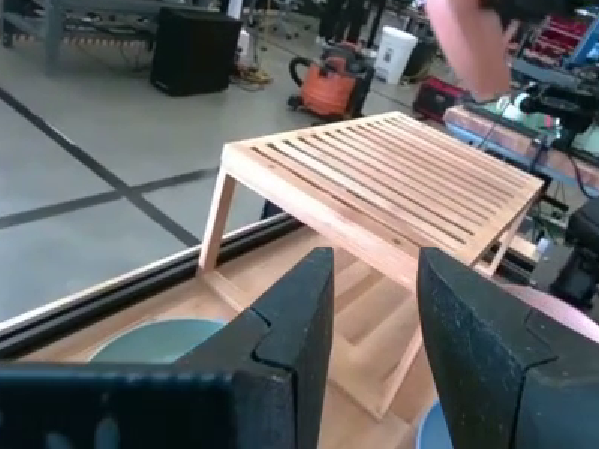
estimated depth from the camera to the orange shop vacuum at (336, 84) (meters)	3.625
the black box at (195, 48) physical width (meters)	0.570
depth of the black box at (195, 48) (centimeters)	338.9
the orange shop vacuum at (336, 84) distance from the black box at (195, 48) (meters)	1.034
